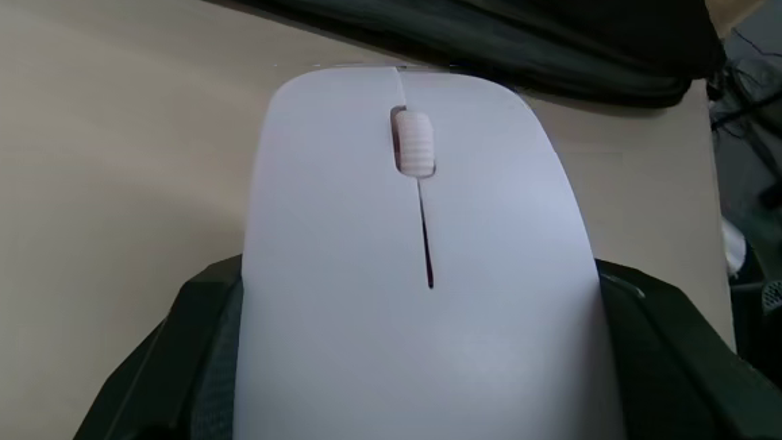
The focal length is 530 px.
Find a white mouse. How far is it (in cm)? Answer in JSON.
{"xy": [409, 409], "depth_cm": 7.2}
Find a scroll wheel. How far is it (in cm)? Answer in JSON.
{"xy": [415, 139], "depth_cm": 9.3}
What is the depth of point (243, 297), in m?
0.079
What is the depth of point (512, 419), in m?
0.072
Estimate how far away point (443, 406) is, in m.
0.072
